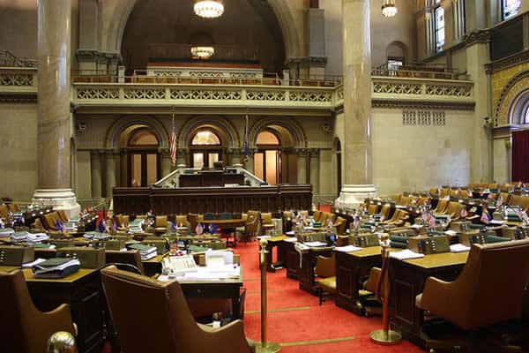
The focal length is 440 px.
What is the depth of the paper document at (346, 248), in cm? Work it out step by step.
Edges: (336, 250), (360, 247)
Actual size: about 31.4 cm
Apparent size = sqrt((360 - 336)^2 + (250 - 247)^2) = 24 px
Depth = focal length * actual size / apparent size = 440 * 31.4 / 24 = 575.7 cm
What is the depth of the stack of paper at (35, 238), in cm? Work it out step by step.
Edges: (26, 237), (49, 237)
Actual size: about 31.4 cm
Apparent size = 49 - 26 = 23 px
Depth = focal length * actual size / apparent size = 440 * 31.4 / 23 = 600.7 cm
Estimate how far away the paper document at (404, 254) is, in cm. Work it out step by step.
Edges: (389, 257), (421, 253)
Actual size: about 35.4 cm
Apparent size = sqrt((421 - 389)^2 + (257 - 253)^2) = 32 px
Depth = focal length * actual size / apparent size = 440 * 35.4 / 32 = 486.8 cm
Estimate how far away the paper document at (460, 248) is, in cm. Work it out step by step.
Edges: (449, 248), (469, 247)
Actual size: about 23.9 cm
Apparent size = sqrt((469 - 449)^2 + (248 - 247)^2) = 20 px
Depth = focal length * actual size / apparent size = 440 * 23.9 / 20 = 525.8 cm
